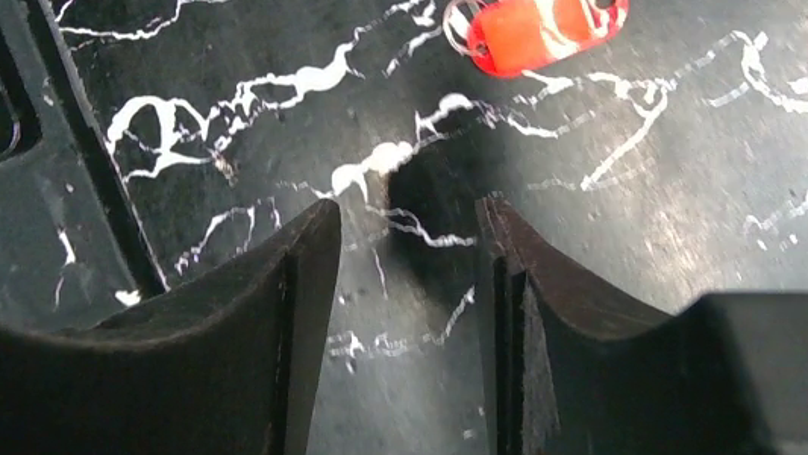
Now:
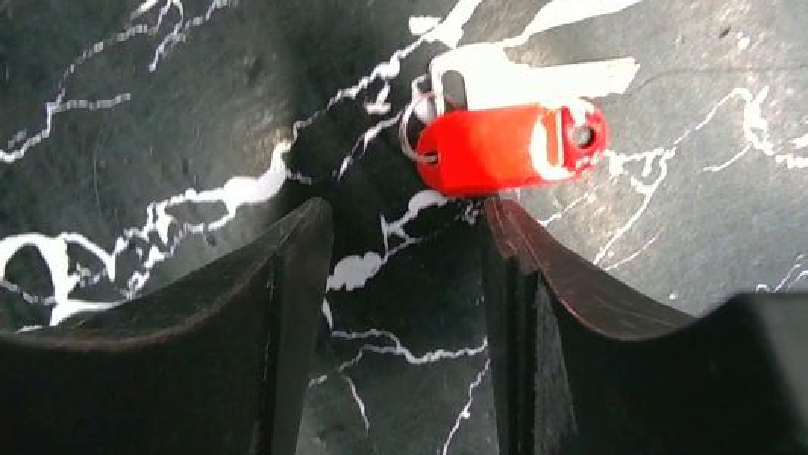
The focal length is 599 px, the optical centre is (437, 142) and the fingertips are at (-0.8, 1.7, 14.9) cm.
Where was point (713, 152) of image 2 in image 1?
[712, 87]
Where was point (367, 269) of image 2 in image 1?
[400, 155]
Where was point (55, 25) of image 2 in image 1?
out of view
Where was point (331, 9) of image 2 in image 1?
out of view
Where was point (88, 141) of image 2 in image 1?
[202, 28]
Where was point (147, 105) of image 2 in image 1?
[249, 4]
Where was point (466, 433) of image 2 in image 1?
[468, 317]
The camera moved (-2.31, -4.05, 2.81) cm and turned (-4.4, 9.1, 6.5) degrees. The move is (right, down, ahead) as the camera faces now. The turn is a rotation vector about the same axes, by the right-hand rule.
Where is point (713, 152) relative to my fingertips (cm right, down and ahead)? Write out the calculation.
Match in image 1: (712, 87)
Lens distortion: small
With the camera's turn undone = (712, 87) rotated by (4.4, -9.1, -6.5) degrees = (596, 20)
Disparity in y = 20 - 152 = -132 px
Pixels from centre = 20 - 142 = -122 px
Depth = (focal length × move down - pixels from centre × move ahead) / disparity = (599 × (-4.05) - (-122) × 2.81) / (-132) = (-2425.95 - (-342.82)) / (-132) = -2083.13 / (-132) = 15.8 cm
Right of the camera = (x - centre x) × depth / focal length = (713 - 437) × 15.8 / 599 = 7.3 cm
Down from the camera = (y - centre y) × depth / focal length = (152 - 142) × 15.8 / 599 = 0.3 cm
Offset = (right, down, depth) - fingertips = (7.3, 0.3, 15.8) - (-0.8, 1.7, 14.9) = (8.1, -1.4, 0.9) cm
Between the fingers? no
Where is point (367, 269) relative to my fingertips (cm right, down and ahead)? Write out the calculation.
Match in image 1: (400, 155)
Lens distortion: small
With the camera's turn undone = (400, 155) rotated by (4.4, -9.1, -6.5) degrees = (302, 118)
Disparity in y = 118 - 269 = -151 px
Pixels from centre = 118 - 142 = -24 px
Depth = (focal length × move down - pixels from centre × move ahead) / disparity = (599 × (-4.05) - (-24) × 2.81) / (-151) = (-2425.95 - (-67.44)) / (-151) = -2358.51 / (-151) = 15.6 cm
Right of the camera = (x - centre x) × depth / focal length = (367 - 437) × 15.6 / 599 = -1.8 cm
Down from the camera = (y - centre y) × depth / focal length = (269 - 142) × 15.6 / 599 = 3.3 cm
Offset = (right, down, depth) - fingertips = (-1.8, 3.3, 15.6) - (-0.8, 1.7, 14.9) = (-1.0, 1.6, 0.7) cm
Between the fingers? maybe
